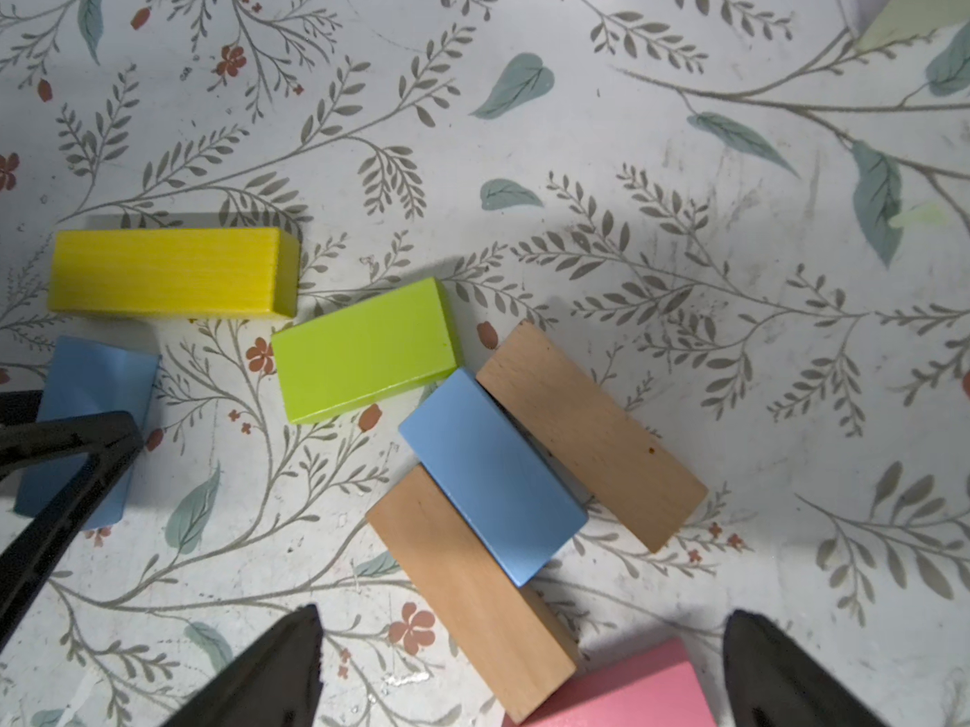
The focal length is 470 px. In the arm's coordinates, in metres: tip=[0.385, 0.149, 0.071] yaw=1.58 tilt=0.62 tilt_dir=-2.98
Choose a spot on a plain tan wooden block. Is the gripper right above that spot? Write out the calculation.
Plain tan wooden block: pixel (471, 592)
Where the gripper would land: (550, 564)
Error right in the image ≈ -0.024 m
Error up in the image ≈ -0.005 m
Image right, in the arm's axes = (cos(yaw), sin(yaw)) = (cos(1.58), sin(1.58)) = (-0.009, 1.000)
Image up, in the arm's axes = (-sin(yaw), cos(yaw)) = (-1.000, -0.009)
Move = error right × image right + error up × image up = -0.024 × (-0.009, 1.000) + (-0.005) × (-1.000, -0.009) = (0.005, -0.024) m
Goal = tip + move = (0.385, 0.149) + (0.005, -0.024) = (0.390, 0.125) m
Length of the move = √(0.005² + (-0.024)²) = 0.025 m
Lined up (within 0.02 m)? 0.025 ≥ 0.02, so no
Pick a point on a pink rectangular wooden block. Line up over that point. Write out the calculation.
Pink rectangular wooden block: pixel (613, 722)
Where the gripper would land: (550, 564)
Error right in the image ≈ 0.020 m
Error up in the image ≈ -0.037 m
Image right, in the arm's axes = (cos(yaw), sin(yaw)) = (cos(1.58), sin(1.58)) = (-0.009, 1.000)
Image up, in the arm's axes = (-sin(yaw), cos(yaw)) = (-1.000, -0.009)
Move = error right × image right + error up × image up = 0.020 × (-0.009, 1.000) + (-0.037) × (-1.000, -0.009) = (0.037, 0.020) m
Goal = tip + move = (0.385, 0.149) + (0.037, 0.020) = (0.422, 0.169) m
Length of the move = √(0.037² + 0.020²) = 0.042 m
Lined up before moving (within 0.02 m)? 0.042 ≥ 0.02, so no
